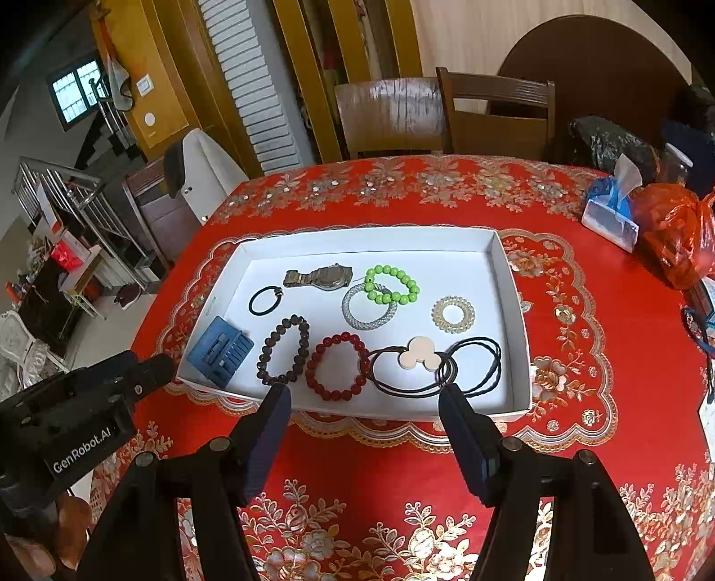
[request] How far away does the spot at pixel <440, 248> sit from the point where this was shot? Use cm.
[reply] The camera is 32.0cm from the spot at pixel <440, 248>.
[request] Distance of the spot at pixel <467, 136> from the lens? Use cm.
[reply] 71.3cm or so.
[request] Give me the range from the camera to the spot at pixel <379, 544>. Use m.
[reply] It's roughly 0.143m from the lens.
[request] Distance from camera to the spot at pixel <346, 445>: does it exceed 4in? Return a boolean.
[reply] True
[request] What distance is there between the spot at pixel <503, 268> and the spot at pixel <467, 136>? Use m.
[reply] They're about 0.667m apart.
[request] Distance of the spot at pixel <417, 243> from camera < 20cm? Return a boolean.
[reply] False
